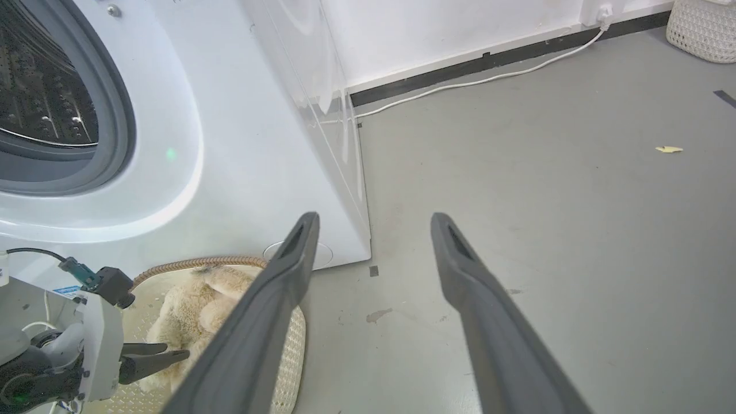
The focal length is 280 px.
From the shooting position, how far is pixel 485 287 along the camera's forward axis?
78 millimetres

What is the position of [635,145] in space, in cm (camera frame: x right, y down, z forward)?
(54.3, -11.6, 54.1)

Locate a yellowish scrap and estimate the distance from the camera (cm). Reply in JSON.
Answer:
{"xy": [668, 149], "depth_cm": 51.7}

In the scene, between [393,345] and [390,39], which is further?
[390,39]

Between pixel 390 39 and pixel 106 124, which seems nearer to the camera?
pixel 106 124

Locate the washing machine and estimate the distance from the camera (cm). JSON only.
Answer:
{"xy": [230, 144], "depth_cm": 28.4}

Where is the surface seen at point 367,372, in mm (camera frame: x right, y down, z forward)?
(5, 258, 426)

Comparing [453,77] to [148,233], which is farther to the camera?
[453,77]

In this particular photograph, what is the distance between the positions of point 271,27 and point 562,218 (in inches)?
21.02

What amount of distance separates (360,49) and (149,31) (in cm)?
59.9

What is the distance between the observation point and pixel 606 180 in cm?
51.4

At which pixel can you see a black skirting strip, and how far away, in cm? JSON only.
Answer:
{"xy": [506, 57], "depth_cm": 75.9}

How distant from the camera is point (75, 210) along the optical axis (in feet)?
1.211

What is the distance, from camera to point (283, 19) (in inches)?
11.29

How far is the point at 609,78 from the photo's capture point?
2.172 ft

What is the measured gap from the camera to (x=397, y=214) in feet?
1.931

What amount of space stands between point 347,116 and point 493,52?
0.454m

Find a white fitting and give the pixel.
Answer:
(601, 11)

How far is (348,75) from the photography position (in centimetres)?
78.2

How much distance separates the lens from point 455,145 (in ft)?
2.169

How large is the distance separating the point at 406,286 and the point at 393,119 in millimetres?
473
